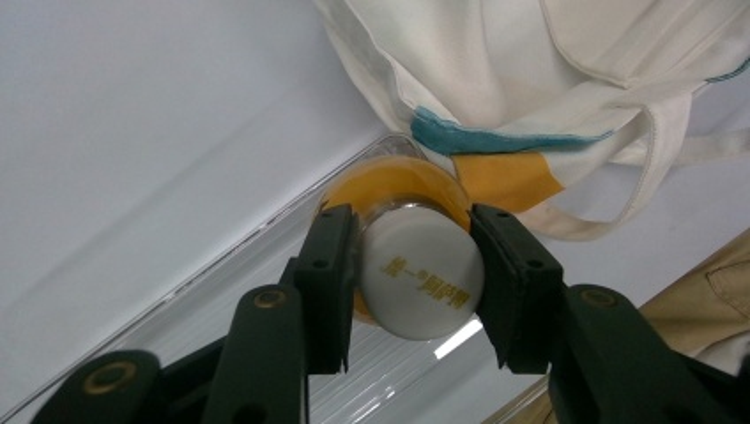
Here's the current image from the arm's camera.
Suppose the picture is shown in a mirror. Does the cream tote bag at pixel (538, 90) then appear on the right?
Answer:
no
If you cut the picture in two and binned the half with the part of the cream tote bag at pixel (538, 90), which half, right or left, did you bin?
Answer:
right
